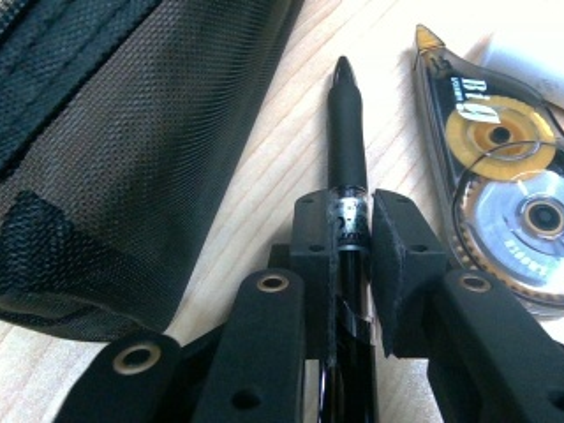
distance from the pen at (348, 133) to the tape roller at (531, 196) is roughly five centimetres
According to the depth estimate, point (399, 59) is fourteen centimetres from the camera.
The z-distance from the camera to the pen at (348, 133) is eleven centimetres.
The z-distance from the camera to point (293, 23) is fifteen centimetres.
